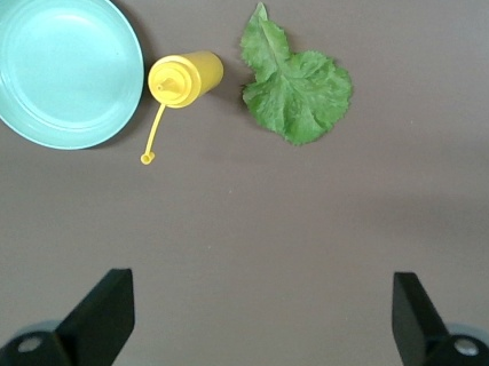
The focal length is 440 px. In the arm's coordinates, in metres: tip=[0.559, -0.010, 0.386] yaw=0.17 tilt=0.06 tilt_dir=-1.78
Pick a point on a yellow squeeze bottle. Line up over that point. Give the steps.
Yellow squeeze bottle: at (188, 78)
Spot straight below the gripper: (290, 115)
Gap right in the image ≈ -0.086 m
Gap up in the image ≈ 0.058 m
Image right, in the arm's axes = (cos(yaw), sin(yaw)) = (cos(0.17), sin(0.17)) = (0.986, 0.169)
Image up, in the arm's axes = (-sin(yaw), cos(yaw)) = (-0.169, 0.986)
Move = gap right × image right + gap up × image up = -0.086 × (0.986, 0.169) + 0.058 × (-0.169, 0.986) = (-0.095, 0.043) m
Goal = tip + move = (0.559, -0.010) + (-0.095, 0.043) = (0.464, 0.033) m
Length of the move = √((-0.095)² + 0.043²) = 0.104 m
Already lined up (within 0.02 m)? 0.104 ≥ 0.02, so no
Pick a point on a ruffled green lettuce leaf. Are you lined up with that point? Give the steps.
Ruffled green lettuce leaf: at (295, 87)
Spot straight below the gripper: (290, 115)
Gap right in the image ≈ 0.006 m
Gap up in the image ≈ 0.034 m
Image right, in the arm's axes = (cos(yaw), sin(yaw)) = (cos(0.17), sin(0.17)) = (0.986, 0.169)
Image up, in the arm's axes = (-sin(yaw), cos(yaw)) = (-0.169, 0.986)
Move = gap right × image right + gap up × image up = 0.006 × (0.986, 0.169) + 0.034 × (-0.169, 0.986) = (0.000, 0.035) m
Goal = tip + move = (0.559, -0.010) + (0.000, 0.035) = (0.559, 0.025) m
Length of the move = √(0.000² + 0.035²) = 0.035 m
Lined up (within 0.02 m)? 0.035 ≥ 0.02, so no
